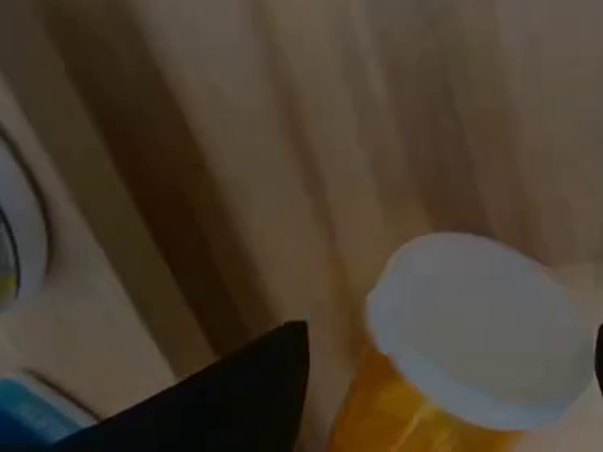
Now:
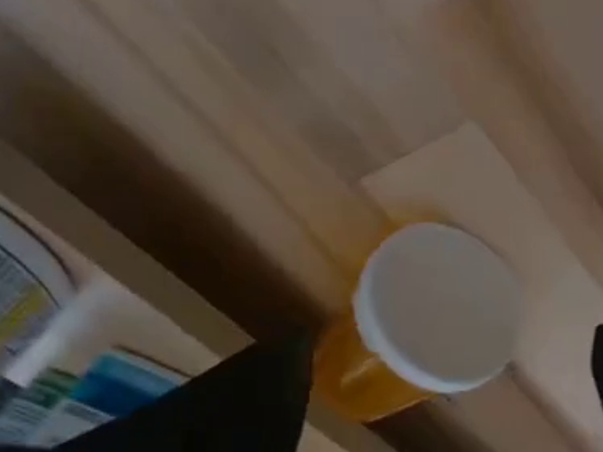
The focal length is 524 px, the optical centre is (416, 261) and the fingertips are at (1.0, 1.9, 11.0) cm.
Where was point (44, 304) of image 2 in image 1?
[2, 298]
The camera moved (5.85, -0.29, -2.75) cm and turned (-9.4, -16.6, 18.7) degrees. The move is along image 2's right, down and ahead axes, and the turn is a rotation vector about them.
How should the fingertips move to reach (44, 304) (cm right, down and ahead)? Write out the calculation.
In image 1: (2, 298)
Lens distortion: small
With the camera's turn undone = (2, 298) rotated by (9.4, 16.6, -18.7) degrees = (223, 301)
Disparity in x = 223 - 44 = 179 px
Pixels from centre = 223 - 416 = -193 px
Depth = (focal length * move right - pixels from centre * move ahead) / disparity = (524 * 5.85 - (-193) * (-2.75)) / 179 = (3065.4 - 530.75) / 179 = 2534.65 / 179 = 14.2 cm
Right of the camera = (x - centre x) * depth / focal length = (44 - 416) * 14.2 / 524 = -10.1 cm
Down from the camera = (y - centre y) * depth / focal length = (304 - 261) * 14.2 / 524 = 1.2 cm
Offset = (right, down, depth) - fingertips = (-10.1, 1.2, 14.2) - (1.0, 1.9, 11.0) = (-11.1, -0.7, 3.2) cm
Between the fingers? no
